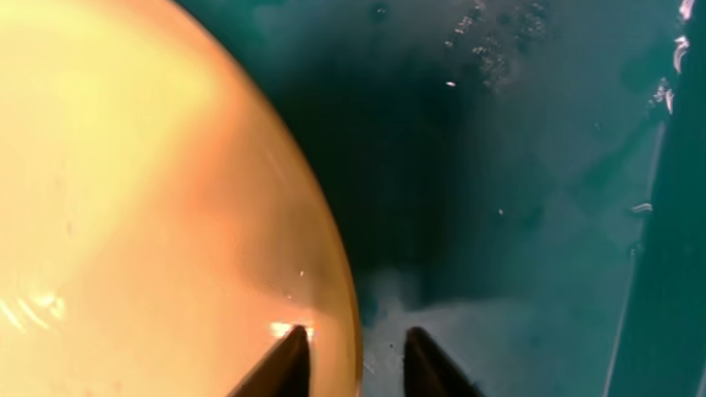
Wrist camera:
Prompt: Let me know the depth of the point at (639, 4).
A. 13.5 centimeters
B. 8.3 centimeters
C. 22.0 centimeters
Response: B

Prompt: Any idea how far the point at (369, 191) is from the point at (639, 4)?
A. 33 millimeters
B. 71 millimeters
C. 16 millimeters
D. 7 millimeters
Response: B

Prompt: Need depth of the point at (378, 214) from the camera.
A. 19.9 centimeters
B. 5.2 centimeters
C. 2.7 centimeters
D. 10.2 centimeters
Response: D

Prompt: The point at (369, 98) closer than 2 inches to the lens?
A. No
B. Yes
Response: A

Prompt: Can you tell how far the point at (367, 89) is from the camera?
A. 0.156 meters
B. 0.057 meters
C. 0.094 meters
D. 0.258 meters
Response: C

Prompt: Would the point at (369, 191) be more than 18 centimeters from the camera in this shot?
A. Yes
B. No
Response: B

